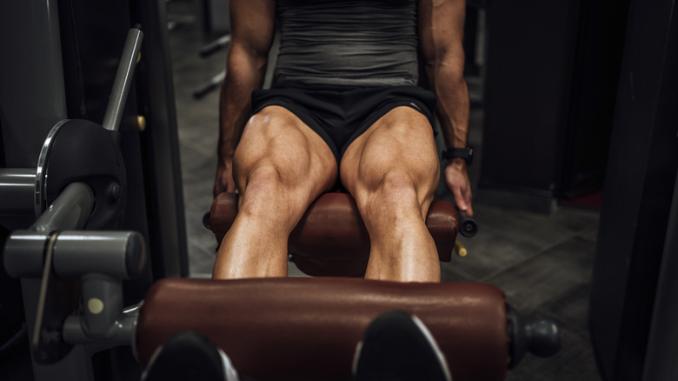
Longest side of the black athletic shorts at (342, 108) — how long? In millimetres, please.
384 millimetres
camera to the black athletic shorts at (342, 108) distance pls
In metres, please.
2.180 metres
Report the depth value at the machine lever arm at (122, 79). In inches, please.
77.3 inches
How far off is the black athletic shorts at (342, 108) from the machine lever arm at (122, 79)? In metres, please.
0.473 metres
